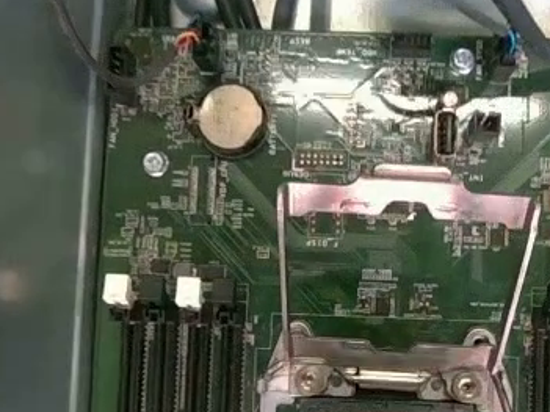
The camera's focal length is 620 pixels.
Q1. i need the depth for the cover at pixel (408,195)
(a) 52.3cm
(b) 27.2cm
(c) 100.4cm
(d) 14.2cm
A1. d

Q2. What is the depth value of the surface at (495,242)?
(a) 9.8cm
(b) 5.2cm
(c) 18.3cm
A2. c

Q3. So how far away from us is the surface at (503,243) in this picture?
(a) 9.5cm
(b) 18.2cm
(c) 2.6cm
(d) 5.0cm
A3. b

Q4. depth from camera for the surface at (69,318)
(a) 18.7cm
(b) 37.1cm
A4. a

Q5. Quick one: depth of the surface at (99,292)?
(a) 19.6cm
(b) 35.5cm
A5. a

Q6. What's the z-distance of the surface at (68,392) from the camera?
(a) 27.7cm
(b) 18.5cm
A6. b

